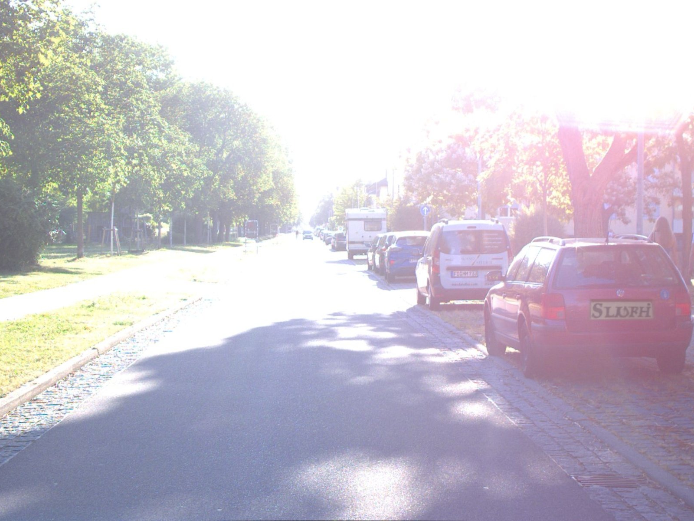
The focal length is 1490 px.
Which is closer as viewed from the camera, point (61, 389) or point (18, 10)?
point (61, 389)

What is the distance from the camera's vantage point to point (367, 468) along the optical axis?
32.6ft

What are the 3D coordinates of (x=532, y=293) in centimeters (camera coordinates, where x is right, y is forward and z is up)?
(201, 1616, -36)

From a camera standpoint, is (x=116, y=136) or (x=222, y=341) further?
(x=116, y=136)

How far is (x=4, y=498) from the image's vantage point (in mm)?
8823

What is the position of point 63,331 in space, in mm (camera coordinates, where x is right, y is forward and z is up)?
(-3976, 20844, -989)

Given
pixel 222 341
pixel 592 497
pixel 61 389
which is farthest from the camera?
pixel 222 341

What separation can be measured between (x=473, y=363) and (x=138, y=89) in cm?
3936

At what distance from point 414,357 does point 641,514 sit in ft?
33.0

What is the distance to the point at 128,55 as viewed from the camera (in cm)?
5528

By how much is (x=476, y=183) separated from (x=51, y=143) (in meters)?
22.7

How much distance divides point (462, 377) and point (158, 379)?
329 cm

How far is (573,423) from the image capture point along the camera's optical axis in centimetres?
1270

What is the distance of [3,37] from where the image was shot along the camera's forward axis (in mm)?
24232

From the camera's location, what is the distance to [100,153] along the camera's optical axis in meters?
44.9

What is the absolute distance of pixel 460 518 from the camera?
8.28m

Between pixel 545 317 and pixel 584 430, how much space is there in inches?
124

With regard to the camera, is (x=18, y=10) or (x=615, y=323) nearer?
(x=615, y=323)

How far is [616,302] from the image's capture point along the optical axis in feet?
49.5

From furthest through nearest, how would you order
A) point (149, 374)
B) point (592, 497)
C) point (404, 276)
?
point (404, 276), point (149, 374), point (592, 497)

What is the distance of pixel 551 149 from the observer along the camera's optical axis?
53.8 metres

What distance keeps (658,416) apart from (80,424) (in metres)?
4.94

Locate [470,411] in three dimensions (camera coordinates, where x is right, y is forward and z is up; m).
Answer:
(1.11, 13.32, -1.34)
